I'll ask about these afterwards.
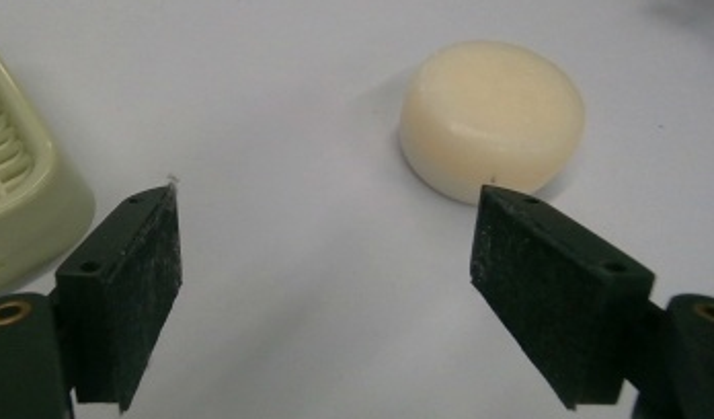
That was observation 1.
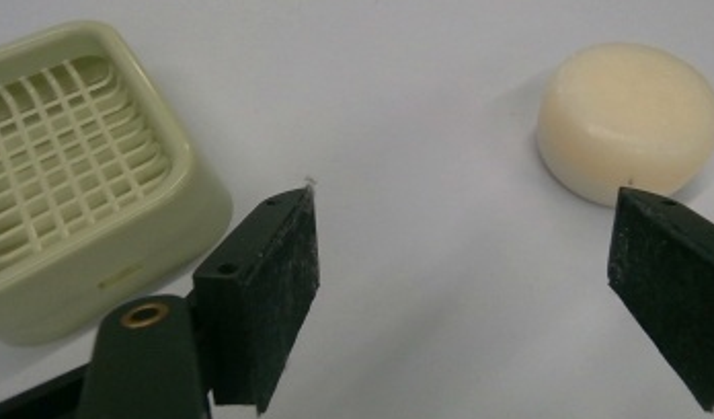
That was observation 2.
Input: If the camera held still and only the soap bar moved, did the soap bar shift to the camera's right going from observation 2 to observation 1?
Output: no
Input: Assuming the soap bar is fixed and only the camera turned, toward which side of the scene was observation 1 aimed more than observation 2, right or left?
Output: right
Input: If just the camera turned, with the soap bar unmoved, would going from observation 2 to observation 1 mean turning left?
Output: no
